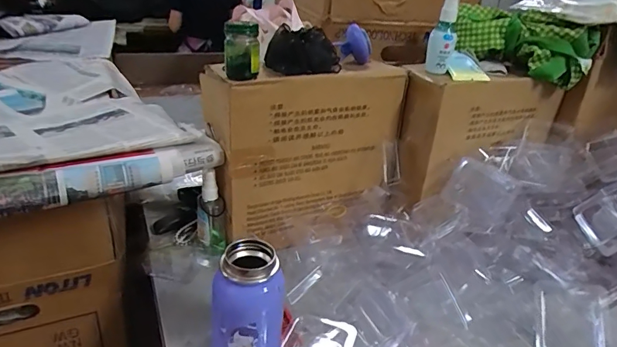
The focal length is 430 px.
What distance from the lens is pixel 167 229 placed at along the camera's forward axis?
705 mm

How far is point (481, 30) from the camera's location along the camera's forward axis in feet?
2.357

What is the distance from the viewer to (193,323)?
0.534 m

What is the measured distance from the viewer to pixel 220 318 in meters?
0.440

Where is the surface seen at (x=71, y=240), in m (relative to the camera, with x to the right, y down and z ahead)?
(-0.331, 0.093, 0.601)

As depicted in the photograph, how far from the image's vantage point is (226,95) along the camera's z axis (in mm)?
540

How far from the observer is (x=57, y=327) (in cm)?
65.0

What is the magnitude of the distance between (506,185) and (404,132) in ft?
0.554

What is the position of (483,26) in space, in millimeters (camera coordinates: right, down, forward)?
(291, -244, 716)

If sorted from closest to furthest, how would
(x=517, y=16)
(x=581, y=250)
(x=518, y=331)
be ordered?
(x=518, y=331)
(x=581, y=250)
(x=517, y=16)

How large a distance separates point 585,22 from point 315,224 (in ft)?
1.663

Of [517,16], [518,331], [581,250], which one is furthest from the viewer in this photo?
[517,16]

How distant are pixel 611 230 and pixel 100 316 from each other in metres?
0.792

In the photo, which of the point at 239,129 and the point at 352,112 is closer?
the point at 239,129

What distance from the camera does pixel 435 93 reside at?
2.010ft

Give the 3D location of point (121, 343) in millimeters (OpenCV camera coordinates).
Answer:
(-312, 284, 715)

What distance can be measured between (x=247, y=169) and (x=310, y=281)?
0.567ft

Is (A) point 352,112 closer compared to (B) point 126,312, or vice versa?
(A) point 352,112

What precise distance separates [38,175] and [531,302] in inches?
23.51

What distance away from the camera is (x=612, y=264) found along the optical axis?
60.5 cm

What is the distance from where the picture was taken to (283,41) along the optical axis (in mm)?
603

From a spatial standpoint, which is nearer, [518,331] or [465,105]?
[518,331]

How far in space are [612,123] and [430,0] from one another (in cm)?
40.0
